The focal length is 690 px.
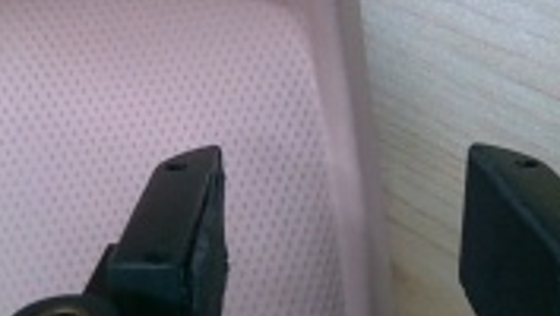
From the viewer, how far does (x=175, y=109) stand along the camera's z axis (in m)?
0.133

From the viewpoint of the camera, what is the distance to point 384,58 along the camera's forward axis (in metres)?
0.162

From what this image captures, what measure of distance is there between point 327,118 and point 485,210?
47 millimetres

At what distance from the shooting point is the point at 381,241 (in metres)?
0.139

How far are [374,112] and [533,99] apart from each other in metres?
0.037

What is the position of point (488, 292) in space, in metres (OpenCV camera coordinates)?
(0.028, 0.018, 0.092)

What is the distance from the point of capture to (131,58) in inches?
5.34

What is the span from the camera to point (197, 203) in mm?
84

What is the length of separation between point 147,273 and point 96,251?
59mm

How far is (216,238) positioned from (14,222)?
57 millimetres

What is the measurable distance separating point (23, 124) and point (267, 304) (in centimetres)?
5.7

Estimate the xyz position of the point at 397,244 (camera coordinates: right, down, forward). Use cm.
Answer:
(2.7, 2.0, 15.7)

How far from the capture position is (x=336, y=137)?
0.431ft

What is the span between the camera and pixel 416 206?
0.158 m

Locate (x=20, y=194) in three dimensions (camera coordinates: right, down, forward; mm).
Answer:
(-49, 7, 129)

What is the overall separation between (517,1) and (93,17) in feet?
0.322

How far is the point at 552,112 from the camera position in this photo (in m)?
0.160

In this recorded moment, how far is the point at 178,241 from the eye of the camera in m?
0.076
